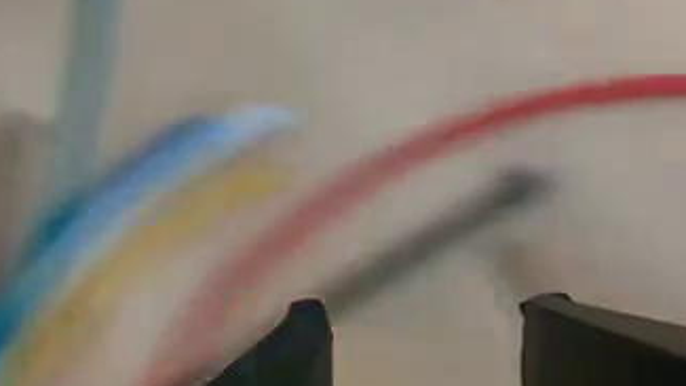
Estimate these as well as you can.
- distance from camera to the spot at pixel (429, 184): 17 cm
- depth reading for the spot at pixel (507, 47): 16 cm
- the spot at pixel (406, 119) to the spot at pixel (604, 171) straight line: 5 cm
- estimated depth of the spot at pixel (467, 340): 16 cm
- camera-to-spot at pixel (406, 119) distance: 17 cm
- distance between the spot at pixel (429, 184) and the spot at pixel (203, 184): 6 cm
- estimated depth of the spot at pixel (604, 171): 16 cm
